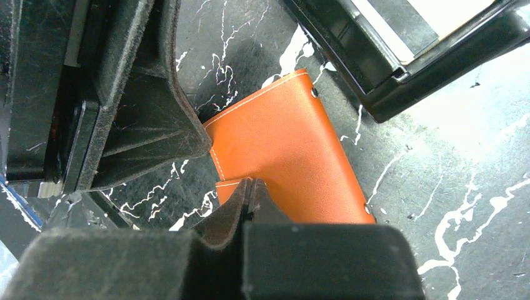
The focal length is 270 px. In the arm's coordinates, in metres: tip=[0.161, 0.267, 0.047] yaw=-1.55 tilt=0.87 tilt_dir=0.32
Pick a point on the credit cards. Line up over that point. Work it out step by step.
Credit cards: pixel (440, 12)
Where the gripper would land: (270, 176)
Error right in the image: about 0.092 m
Error up in the image: about 0.083 m
Image right, in the arm's axes = (cos(yaw), sin(yaw)) = (cos(-1.55), sin(-1.55)) = (0.021, -1.000)
Image up, in the arm's axes = (-sin(yaw), cos(yaw)) = (1.000, 0.021)
Move = error right * image right + error up * image up = 0.092 * (0.021, -1.000) + 0.083 * (1.000, 0.021) = (0.085, -0.090) m
New position = tip + move = (0.161, 0.267) + (0.085, -0.090) = (0.246, 0.177) m
Distance to move = sqrt(0.085^2 + (-0.090)^2) = 0.124 m
Lined up before the move (within 0.02 m)? 0.124 >= 0.02, so no
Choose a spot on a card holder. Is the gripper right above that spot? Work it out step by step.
Card holder: pixel (284, 147)
Where the gripper would land: (270, 176)
Error right in the image: about 0.014 m
Error up in the image: about 0.021 m
Image right, in the arm's axes = (cos(yaw), sin(yaw)) = (cos(-1.55), sin(-1.55)) = (0.021, -1.000)
Image up, in the arm's axes = (-sin(yaw), cos(yaw)) = (1.000, 0.021)
Move = error right * image right + error up * image up = 0.014 * (0.021, -1.000) + 0.021 * (1.000, 0.021) = (0.021, -0.014) m
New position = tip + move = (0.161, 0.267) + (0.021, -0.014) = (0.182, 0.253) m
Distance to move = sqrt(0.021^2 + (-0.014)^2) = 0.025 m
Lined up (within 0.02 m)? 0.025 >= 0.02, so no
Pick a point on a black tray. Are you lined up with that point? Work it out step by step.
Black tray: pixel (375, 69)
Where the gripper would land: (270, 176)
Error right in the image: about 0.062 m
Error up in the image: about 0.056 m
Image right, in the arm's axes = (cos(yaw), sin(yaw)) = (cos(-1.55), sin(-1.55)) = (0.021, -1.000)
Image up, in the arm's axes = (-sin(yaw), cos(yaw)) = (1.000, 0.021)
Move = error right * image right + error up * image up = 0.062 * (0.021, -1.000) + 0.056 * (1.000, 0.021) = (0.057, -0.061) m
New position = tip + move = (0.161, 0.267) + (0.057, -0.061) = (0.218, 0.206) m
Distance to move = sqrt(0.057^2 + (-0.061)^2) = 0.083 m
Lined up (within 0.02 m)? 0.083 >= 0.02, so no
